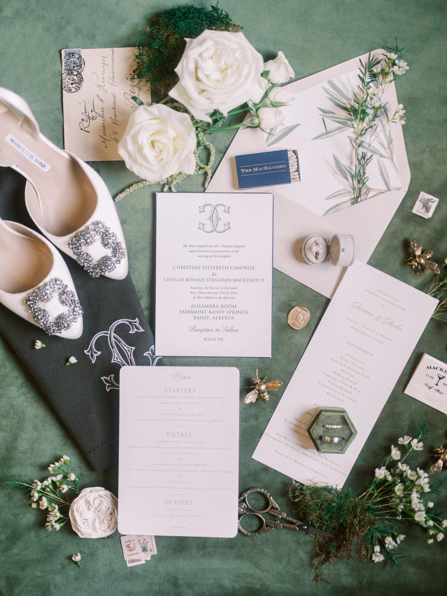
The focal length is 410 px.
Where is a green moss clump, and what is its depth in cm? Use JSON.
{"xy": [335, 522], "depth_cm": 42.1}
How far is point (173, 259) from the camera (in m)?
0.441
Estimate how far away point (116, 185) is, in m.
0.442
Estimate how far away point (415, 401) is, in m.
0.441
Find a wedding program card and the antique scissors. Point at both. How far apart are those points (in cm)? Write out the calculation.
Wedding program card: pixel (346, 372), depth ≈ 43.7 cm
Antique scissors: pixel (273, 512), depth ≈ 43.7 cm
Difference in the image plane ≈ 17.0 cm
Depth difference = 43.7 - 43.7 = 0.0 cm
Straight-line distance = √(difference in the image plane² + depth difference²) = √(17.0² + 0.0²) = 17.0 cm
